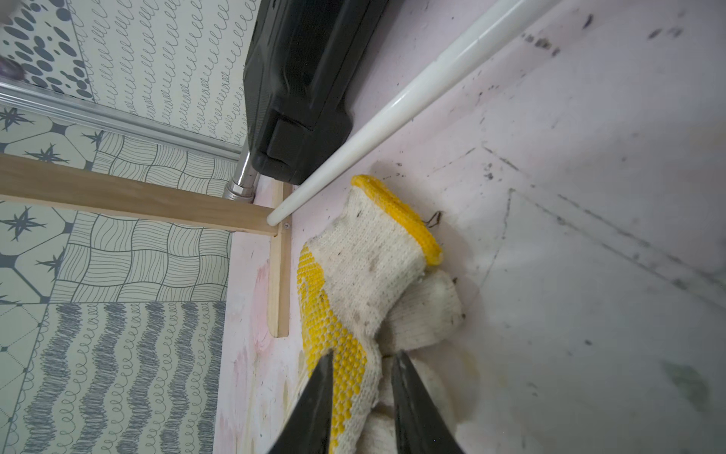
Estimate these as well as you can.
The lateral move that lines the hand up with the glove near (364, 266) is 2 mm right.
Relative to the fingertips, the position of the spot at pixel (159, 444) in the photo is lower.
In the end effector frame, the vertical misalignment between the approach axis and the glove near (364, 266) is 6 mm up.
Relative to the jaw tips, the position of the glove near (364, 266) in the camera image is higher.
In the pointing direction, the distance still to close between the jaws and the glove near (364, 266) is 51 mm.
